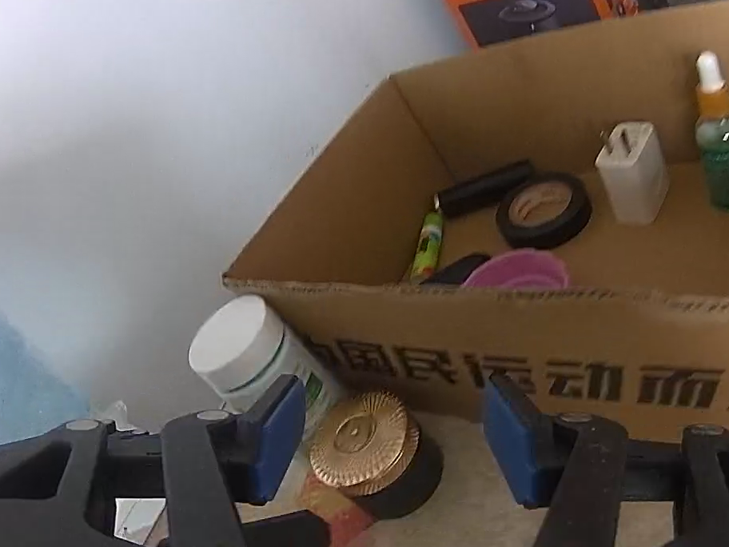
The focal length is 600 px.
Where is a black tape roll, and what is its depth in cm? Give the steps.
Location: (544, 213)
Opposite edges: (504, 237), (584, 188)
Span in pixels = √((584 - 504)² + (237 - 188)²) = 94 px
Actual span ≈ 6.3 cm
Depth = focal length · actual span / span in pixels = 600 · 6.3 / 94 = 40.2 cm
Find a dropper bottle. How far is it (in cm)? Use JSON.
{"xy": [723, 137], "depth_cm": 28.7}
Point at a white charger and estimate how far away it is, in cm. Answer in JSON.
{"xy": [629, 162], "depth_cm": 32.3}
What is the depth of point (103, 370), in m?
0.868
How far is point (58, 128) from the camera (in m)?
0.815
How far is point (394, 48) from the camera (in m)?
1.400
